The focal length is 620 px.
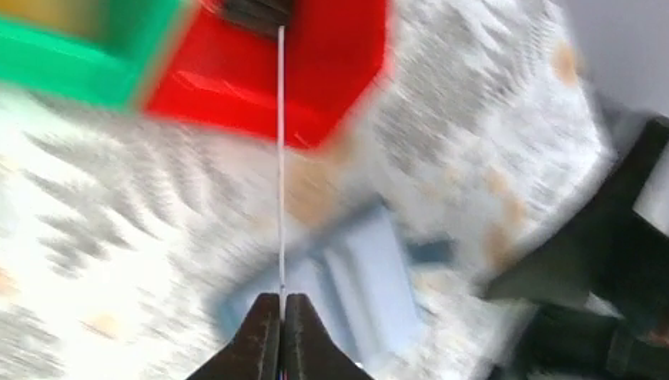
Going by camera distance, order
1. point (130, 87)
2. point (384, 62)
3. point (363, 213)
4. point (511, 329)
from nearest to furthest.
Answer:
point (130, 87), point (384, 62), point (363, 213), point (511, 329)

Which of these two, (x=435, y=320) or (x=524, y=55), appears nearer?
(x=435, y=320)

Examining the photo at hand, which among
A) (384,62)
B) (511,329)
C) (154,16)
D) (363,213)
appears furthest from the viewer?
(511,329)

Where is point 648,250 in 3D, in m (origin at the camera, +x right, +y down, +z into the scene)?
(0.153, 0.030, 0.308)

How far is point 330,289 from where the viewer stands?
38.5 cm

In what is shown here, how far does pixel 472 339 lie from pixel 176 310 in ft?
0.916

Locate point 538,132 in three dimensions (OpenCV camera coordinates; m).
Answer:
(0.189, -0.053, 0.589)

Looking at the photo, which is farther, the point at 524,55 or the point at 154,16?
the point at 524,55

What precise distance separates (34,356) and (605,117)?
0.629 m

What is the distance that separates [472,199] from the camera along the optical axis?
1.684 ft

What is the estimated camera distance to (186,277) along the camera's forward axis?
33.0cm

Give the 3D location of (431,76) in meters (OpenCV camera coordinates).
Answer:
(0.073, -0.087, 0.482)

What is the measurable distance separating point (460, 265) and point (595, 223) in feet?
0.660

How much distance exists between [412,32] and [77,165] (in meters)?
0.274

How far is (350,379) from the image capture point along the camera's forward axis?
87 mm

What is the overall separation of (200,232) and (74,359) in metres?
0.093

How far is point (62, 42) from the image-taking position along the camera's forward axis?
248mm

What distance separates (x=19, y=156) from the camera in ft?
0.896

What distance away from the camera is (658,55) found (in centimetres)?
66.1

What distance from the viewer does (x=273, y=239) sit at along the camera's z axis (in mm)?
371

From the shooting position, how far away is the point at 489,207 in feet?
1.740

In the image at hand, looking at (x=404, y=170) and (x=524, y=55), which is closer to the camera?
(x=404, y=170)

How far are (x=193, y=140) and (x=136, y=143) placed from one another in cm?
3.4
